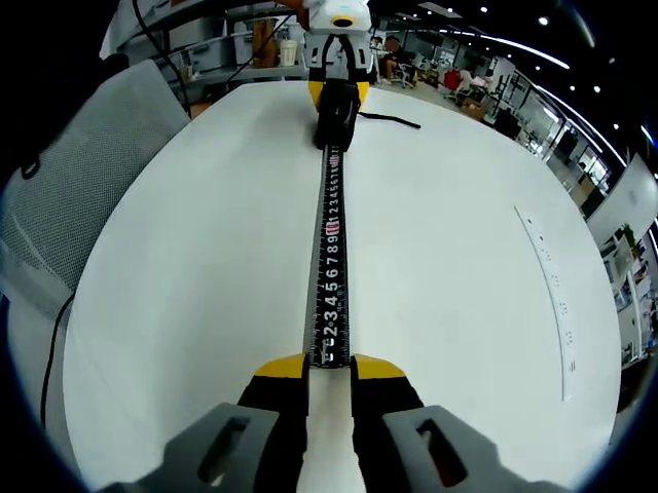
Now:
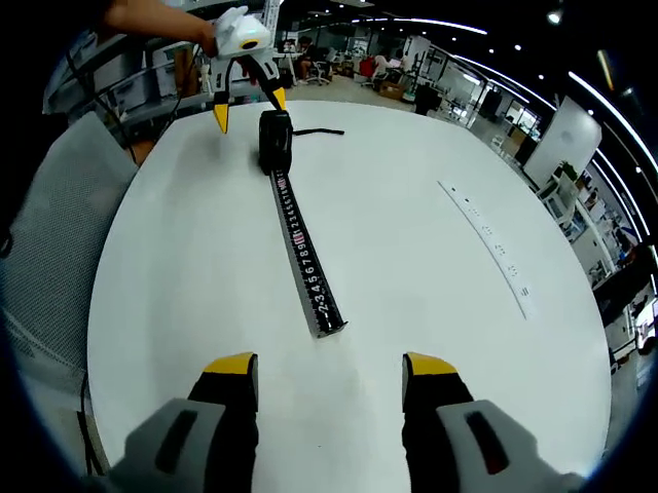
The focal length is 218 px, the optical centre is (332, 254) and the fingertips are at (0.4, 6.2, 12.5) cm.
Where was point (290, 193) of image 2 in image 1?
[340, 173]
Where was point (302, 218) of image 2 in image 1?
[344, 204]
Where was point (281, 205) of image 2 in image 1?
[325, 185]
